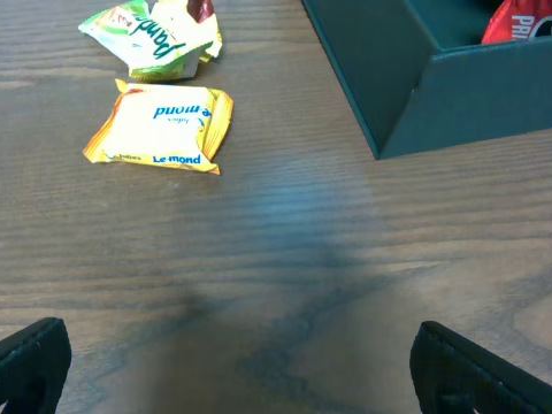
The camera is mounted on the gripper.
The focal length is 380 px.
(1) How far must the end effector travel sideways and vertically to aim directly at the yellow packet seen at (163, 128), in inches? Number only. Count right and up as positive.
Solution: -1.7, 0.7
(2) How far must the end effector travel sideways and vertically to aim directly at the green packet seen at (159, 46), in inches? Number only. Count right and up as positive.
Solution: -1.9, 2.3
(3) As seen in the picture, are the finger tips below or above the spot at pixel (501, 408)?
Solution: above
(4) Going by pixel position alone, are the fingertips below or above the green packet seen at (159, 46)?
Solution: below
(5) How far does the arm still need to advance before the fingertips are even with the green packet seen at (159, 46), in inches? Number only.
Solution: 7.3
